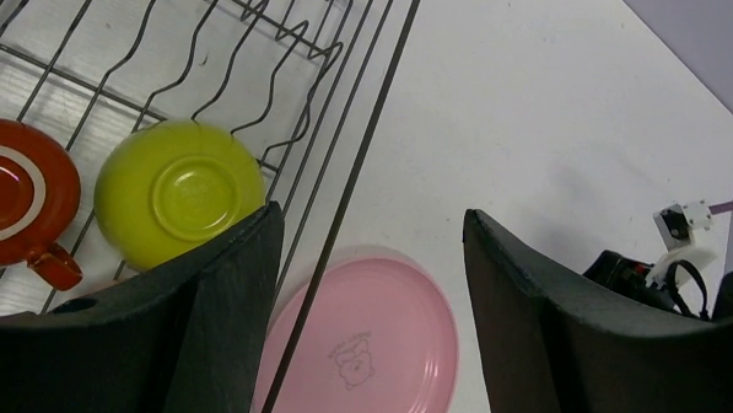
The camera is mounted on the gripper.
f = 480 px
After a vertical cut through the gripper's center, which piece, right or left, should I keep to get rid of the mug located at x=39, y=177?
1) left
2) right
2) right

I want to add a text label beside the mug on its side facing the gripper. Should it go to the left or right of the mug?
1) left
2) right
2) right

